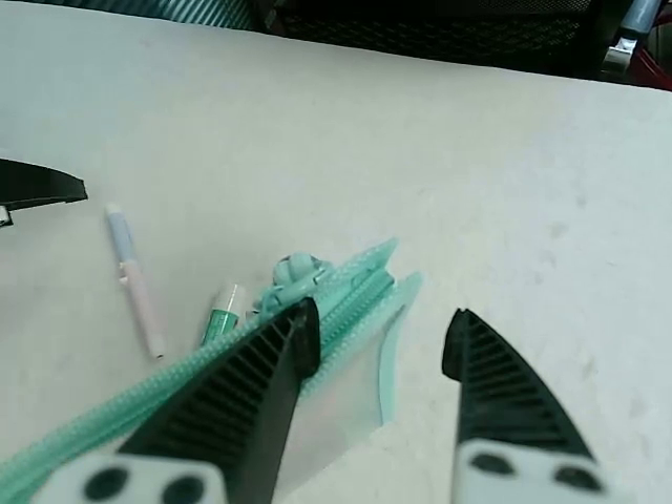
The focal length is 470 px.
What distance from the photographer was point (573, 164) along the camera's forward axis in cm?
29.7

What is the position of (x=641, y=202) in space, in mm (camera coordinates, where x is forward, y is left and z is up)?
(289, -179, 31)

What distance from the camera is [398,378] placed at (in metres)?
0.273

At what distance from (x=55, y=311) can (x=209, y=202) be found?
4.56 inches

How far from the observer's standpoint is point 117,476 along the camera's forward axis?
0.074 metres

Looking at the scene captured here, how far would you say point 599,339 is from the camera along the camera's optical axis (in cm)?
27.2

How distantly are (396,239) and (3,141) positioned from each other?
275mm

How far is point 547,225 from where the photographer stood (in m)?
0.289

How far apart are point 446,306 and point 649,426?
127 millimetres

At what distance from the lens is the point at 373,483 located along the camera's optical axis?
0.858 feet

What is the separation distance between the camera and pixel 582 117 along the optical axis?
0.998ft

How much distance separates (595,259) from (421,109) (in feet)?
0.467

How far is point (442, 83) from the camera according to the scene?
0.315m

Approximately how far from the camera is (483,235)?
0.950 feet

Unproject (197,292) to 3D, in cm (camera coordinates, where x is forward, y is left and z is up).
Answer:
(29.2, 9.2, -2.5)

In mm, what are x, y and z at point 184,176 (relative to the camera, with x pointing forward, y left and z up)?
(310, 106, 49)

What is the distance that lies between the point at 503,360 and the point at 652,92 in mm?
288

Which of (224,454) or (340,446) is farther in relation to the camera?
(340,446)

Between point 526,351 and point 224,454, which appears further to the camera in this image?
point 526,351

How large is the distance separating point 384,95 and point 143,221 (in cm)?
17.8

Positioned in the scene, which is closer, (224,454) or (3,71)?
(224,454)
